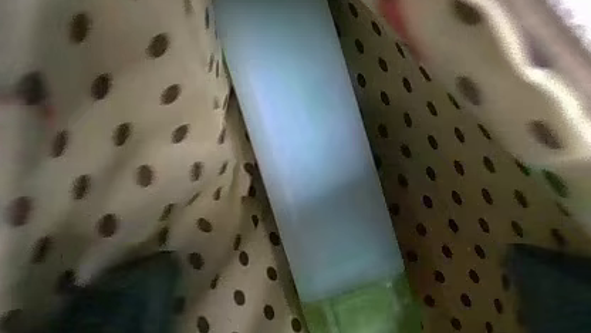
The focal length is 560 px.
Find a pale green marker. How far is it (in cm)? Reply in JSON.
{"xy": [299, 177], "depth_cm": 13.0}
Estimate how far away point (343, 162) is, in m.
0.131
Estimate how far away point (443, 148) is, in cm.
12.0
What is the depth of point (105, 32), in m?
0.070
